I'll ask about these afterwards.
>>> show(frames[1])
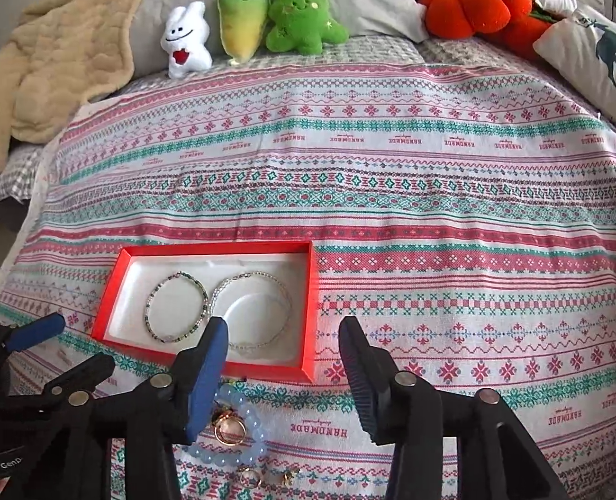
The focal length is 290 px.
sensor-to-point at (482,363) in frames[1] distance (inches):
7.3
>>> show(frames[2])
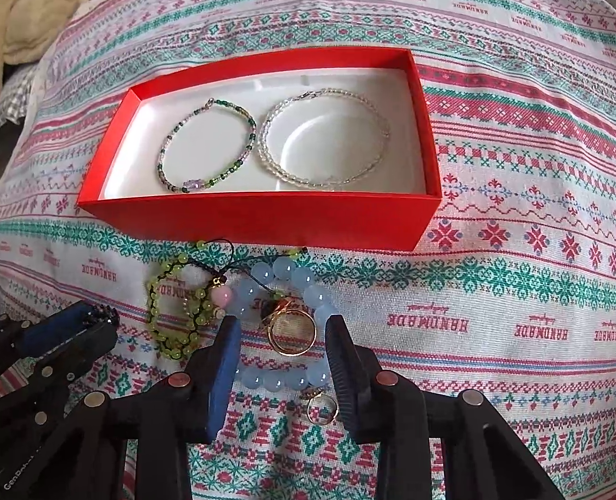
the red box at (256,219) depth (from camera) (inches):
5.0
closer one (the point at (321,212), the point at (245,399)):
point at (321,212)
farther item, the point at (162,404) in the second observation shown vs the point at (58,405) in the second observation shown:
point at (58,405) in the second observation shown
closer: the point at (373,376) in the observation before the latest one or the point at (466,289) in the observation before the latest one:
point at (373,376) in the observation before the latest one
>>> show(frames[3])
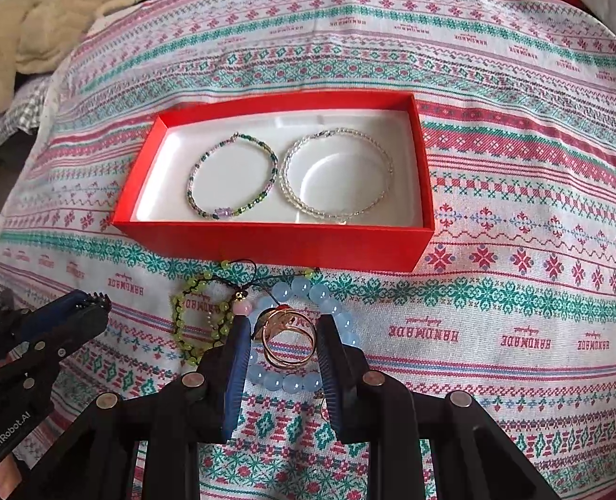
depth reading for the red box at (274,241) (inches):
5.8
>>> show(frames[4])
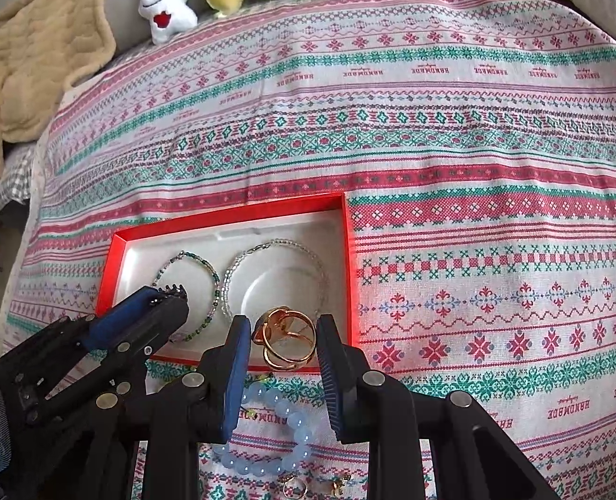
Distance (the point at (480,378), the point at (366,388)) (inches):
4.5
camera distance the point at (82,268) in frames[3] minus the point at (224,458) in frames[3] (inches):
2.6
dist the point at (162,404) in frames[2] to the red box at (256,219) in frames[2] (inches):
3.4
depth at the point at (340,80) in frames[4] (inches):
10.2
